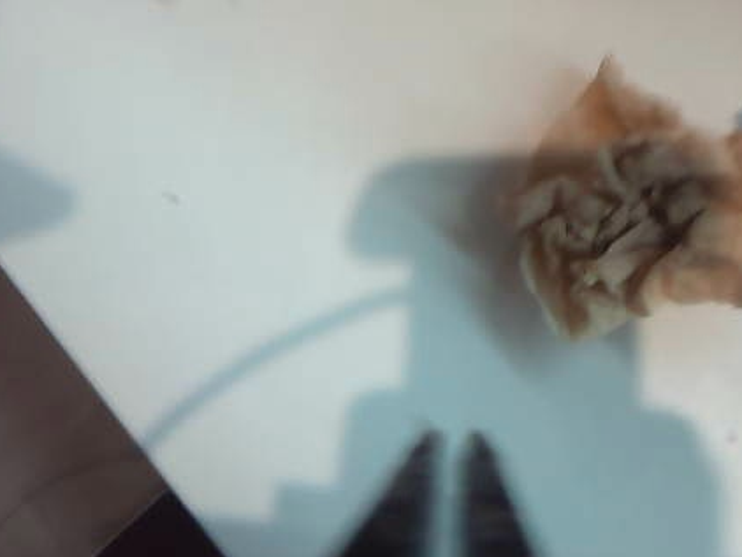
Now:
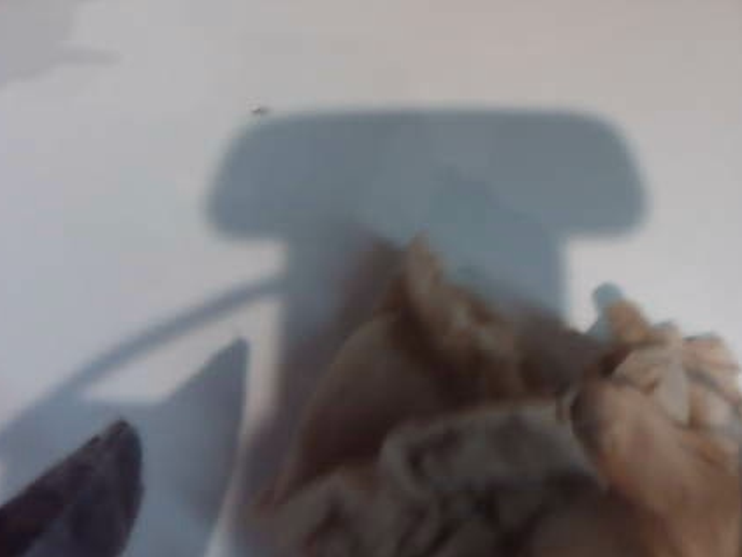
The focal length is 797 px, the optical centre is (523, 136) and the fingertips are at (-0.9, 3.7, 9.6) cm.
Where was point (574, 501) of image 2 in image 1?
[724, 204]
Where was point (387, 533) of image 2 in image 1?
[593, 218]
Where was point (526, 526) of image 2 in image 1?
[689, 218]
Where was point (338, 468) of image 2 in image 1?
[560, 174]
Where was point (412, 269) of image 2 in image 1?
[605, 74]
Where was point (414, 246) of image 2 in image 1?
[605, 61]
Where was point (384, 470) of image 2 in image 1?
[596, 168]
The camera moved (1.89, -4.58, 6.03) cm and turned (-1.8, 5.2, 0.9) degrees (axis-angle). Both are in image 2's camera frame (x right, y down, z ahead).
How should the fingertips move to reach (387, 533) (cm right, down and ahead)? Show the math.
In image 1: (593, 218)
Lens distortion: small
Corrected for the turn = (593, 218) rotated by (1.8, -5.2, -0.9) degrees = (521, 192)
Disparity in y = 192 − 533 = -341 px
Pixels from centre = 192 − 136 = 56 px
Depth = (focal length × move down − pixels from centre × move ahead) ÷ disparity = (797 × (-4.58) − 56 × 6.03) ÷ (-341) = (-3650.26 − 337.68) ÷ (-341) = -3987.94 ÷ (-341) = 11.7 cm
Right of the camera = (x − centre x) × depth ÷ focal length = (387 − 523) × 11.7 ÷ 797 = -2.0 cm
Down from the camera = (y − centre y) × depth ÷ focal length = (533 − 136) × 11.7 ÷ 797 = 5.8 cm
Offset = (right, down, depth) − fingertips = (-2.0, 5.8, 11.7) − (-0.9, 3.7, 9.6) = (-1.1, 2.1, 2.1) cm
Between the fingers? no
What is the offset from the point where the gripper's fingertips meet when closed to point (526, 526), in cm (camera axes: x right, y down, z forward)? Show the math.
In image 1: (689, 218)
Lens distortion: small
Corrected for the turn = (689, 218) rotated by (1.8, -5.2, -0.9) degrees = (615, 190)
Disparity in y = 190 − 526 = -336 px
Pixels from centre = 190 − 136 = 54 px
Depth = (focal length × move down − pixels from centre × move ahead) ÷ disparity = (797 × (-4.58) − 54 × 6.03) ÷ (-336) = (-3650.26 − 325.62) ÷ (-336) = -3975.88 ÷ (-336) = 11.8 cm
Right of the camera = (x − centre x) × depth ÷ focal length = (526 − 523) × 11.8 ÷ 797 = 0.0 cm
Down from the camera = (y − centre y) × depth ÷ focal length = (526 − 136) × 11.8 ÷ 797 = 5.8 cm
Offset = (right, down, depth) − fingertips = (0.0, 5.8, 11.8) − (-0.9, 3.7, 9.6) = (0.9, 2.1, 2.2) cm
Between the fingers? no
